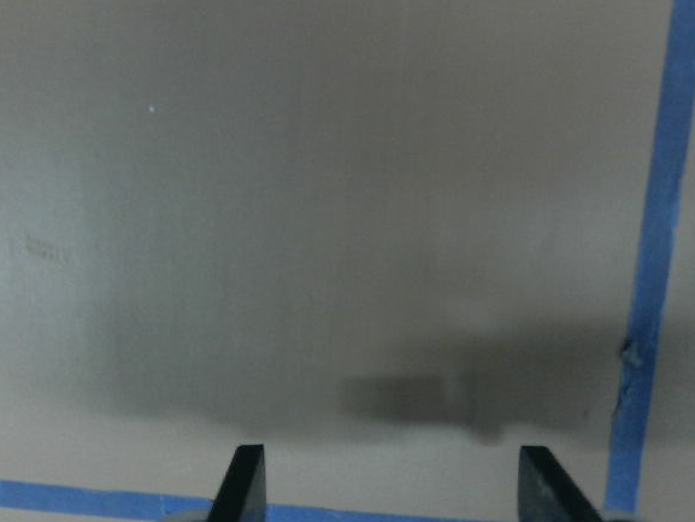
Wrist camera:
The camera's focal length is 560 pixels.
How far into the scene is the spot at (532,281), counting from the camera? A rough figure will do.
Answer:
Its depth is about 17 cm.
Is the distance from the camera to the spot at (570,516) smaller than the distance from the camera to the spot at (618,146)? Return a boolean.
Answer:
True
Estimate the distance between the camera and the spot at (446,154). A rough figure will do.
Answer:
It's 17 cm away.
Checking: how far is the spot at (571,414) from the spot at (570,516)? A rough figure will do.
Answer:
6 cm or so.
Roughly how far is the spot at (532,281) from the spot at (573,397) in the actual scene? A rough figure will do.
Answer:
roughly 4 cm
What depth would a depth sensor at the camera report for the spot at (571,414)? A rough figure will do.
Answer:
17 cm, roughly.
